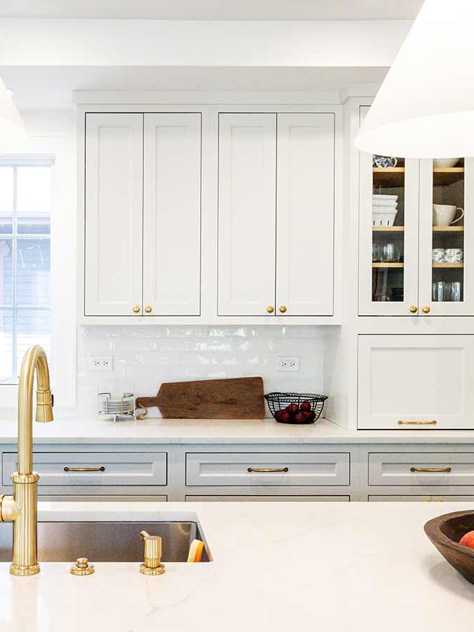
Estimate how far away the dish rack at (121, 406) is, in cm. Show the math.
Edges: (98, 409), (145, 409)
Actual size: about 22.7 cm
Size in the image = 145 - 98 = 47 px
Focal length: about 760 px
Distance = focal length * actual size / size in the image = 760 * 22.7 / 47 = 367.1 cm
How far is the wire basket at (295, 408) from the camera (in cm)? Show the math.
Edges: (264, 397), (326, 400)
Actual size: about 29.8 cm
Size in the image = sqrt((326 - 264)^2 + (400 - 397)^2) = 62 px
Distance = focal length * actual size / size in the image = 760 * 29.8 / 62 = 365.3 cm
